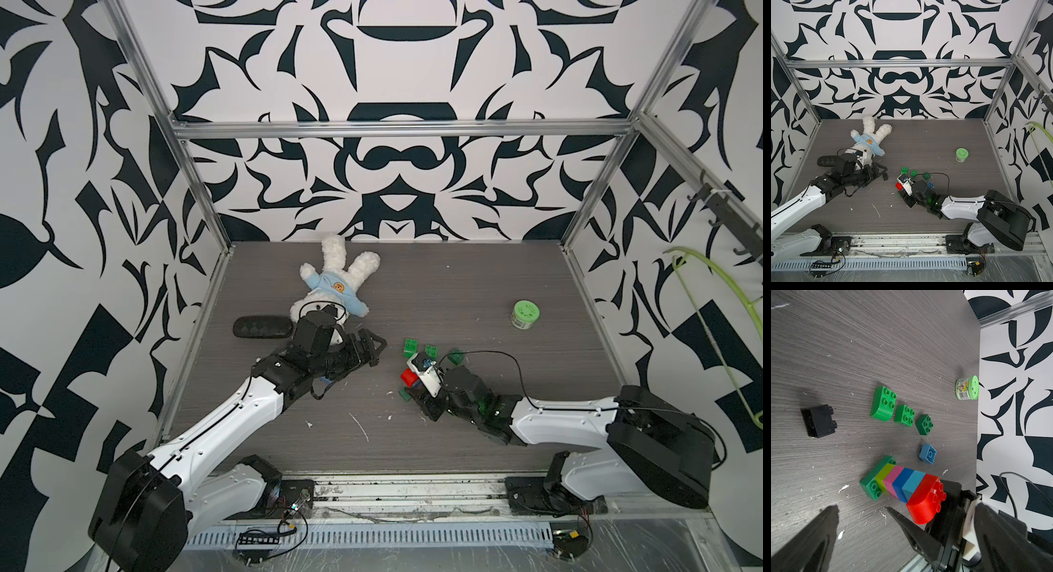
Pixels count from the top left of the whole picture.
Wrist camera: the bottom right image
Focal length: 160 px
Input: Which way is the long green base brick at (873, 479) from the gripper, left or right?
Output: left
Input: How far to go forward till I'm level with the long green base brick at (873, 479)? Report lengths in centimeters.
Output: 11.8 cm
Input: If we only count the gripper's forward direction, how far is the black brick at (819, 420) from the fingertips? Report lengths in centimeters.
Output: 9.0 cm
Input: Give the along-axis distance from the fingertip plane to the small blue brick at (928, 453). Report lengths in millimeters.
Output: 223 mm
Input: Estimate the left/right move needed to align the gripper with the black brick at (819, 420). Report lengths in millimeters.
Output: left 91 mm
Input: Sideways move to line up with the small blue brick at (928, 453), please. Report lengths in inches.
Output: right 2.1 in
